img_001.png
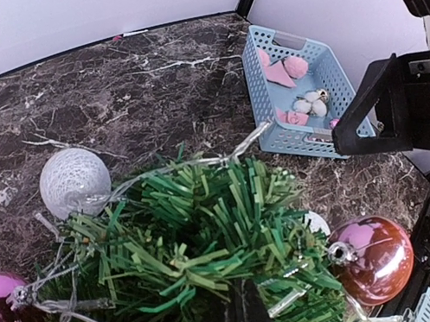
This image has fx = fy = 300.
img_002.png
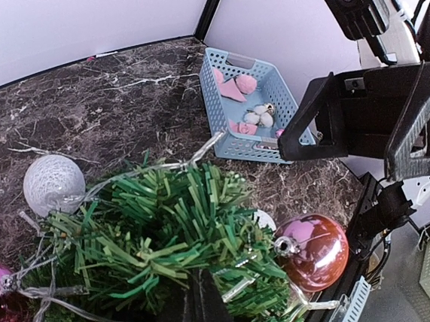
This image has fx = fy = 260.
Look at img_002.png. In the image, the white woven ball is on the left.
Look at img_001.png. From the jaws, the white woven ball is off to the left as seen in the photo.
